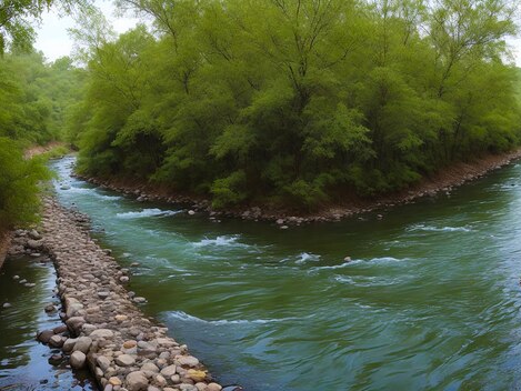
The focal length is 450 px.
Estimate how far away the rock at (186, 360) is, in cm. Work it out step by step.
Edge pixels: (175, 361), (199, 361)
Physical size ≈ 38.3 cm
Apparent size = 199 − 175 = 24 px
Distance = focal length × physical size / apparent size = 450 × 38.3 / 24 = 718.1 cm
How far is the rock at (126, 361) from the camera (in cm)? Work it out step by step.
Edge pixels: (114, 360), (135, 360)
Physical size ≈ 33.3 cm
Apparent size = 135 − 114 = 21 px
Distance = focal length × physical size / apparent size = 450 × 33.3 / 21 = 713.6 cm
